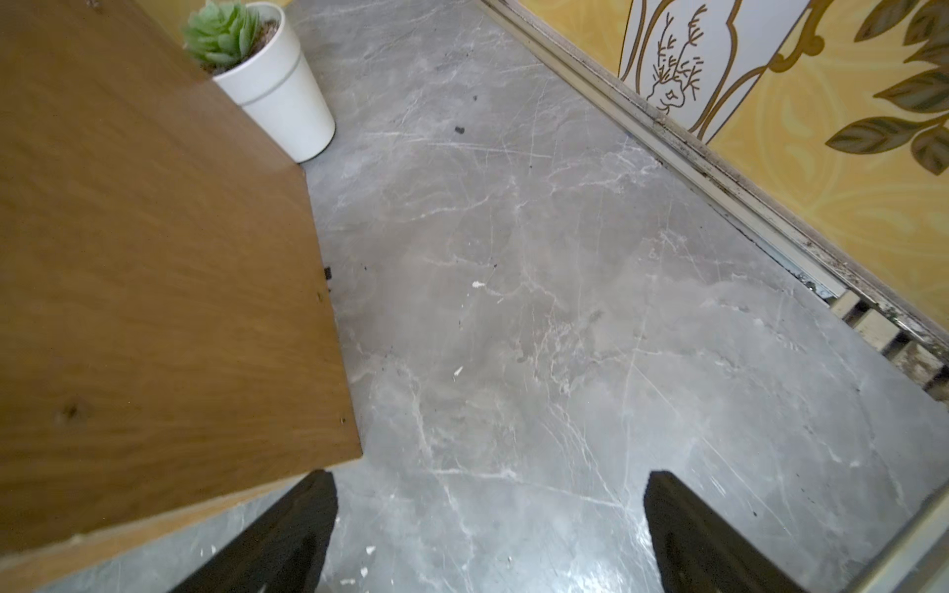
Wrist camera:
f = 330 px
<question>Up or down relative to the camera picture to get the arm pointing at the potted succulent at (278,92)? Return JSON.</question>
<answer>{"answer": "up"}</answer>
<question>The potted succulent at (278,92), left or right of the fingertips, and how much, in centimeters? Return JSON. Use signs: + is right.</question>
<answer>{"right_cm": -17.1}</answer>
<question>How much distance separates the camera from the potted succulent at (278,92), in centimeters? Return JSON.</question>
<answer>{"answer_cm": 27.0}</answer>
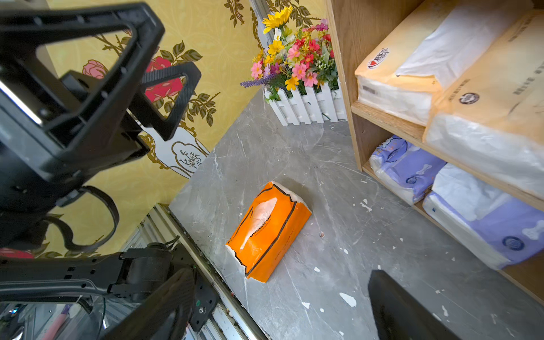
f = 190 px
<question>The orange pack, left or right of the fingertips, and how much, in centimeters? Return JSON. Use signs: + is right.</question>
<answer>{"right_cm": -1.9}</answer>
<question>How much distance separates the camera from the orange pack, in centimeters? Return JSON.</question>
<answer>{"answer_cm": 33.1}</answer>
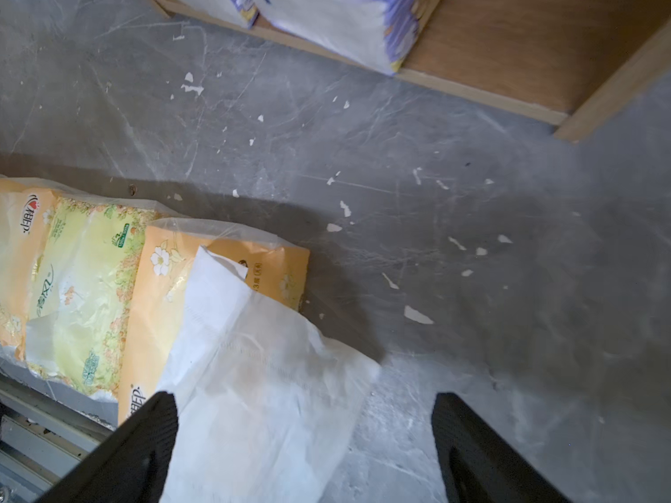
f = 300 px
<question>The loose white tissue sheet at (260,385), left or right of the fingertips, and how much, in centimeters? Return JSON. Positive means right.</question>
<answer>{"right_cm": -2.0}</answer>
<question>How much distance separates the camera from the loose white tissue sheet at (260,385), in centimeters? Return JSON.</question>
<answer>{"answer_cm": 14.8}</answer>
